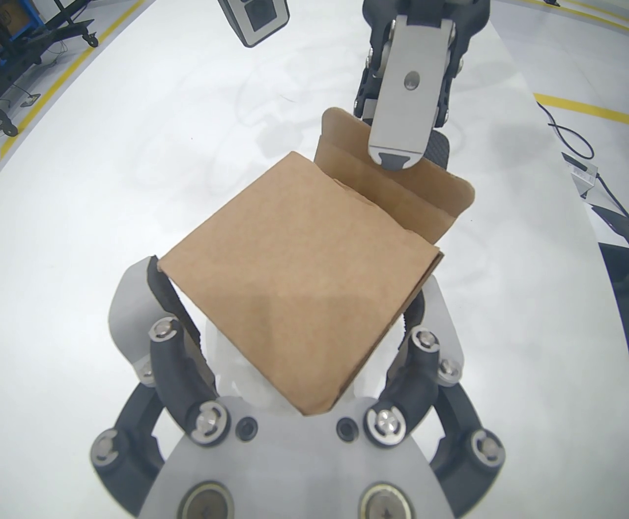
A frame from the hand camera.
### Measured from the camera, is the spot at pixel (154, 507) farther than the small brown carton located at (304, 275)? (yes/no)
No.

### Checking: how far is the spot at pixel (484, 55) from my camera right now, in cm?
Approx. 30.3 centimeters.

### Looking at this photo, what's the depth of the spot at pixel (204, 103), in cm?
Approx. 25.2 centimeters.

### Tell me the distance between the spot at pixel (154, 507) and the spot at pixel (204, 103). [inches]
Approx. 12.5 inches.

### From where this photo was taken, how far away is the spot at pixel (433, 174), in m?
Approx. 0.091 meters.

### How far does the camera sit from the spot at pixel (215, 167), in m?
Approx. 0.215 meters.

